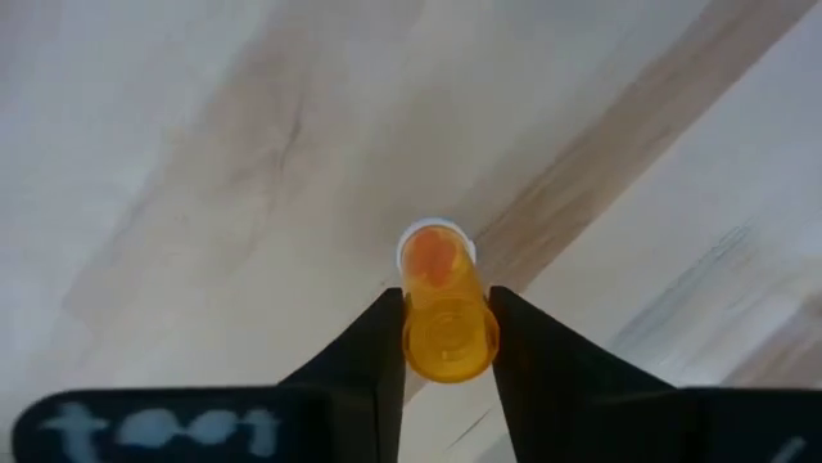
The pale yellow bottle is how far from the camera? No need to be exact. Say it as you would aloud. four inches
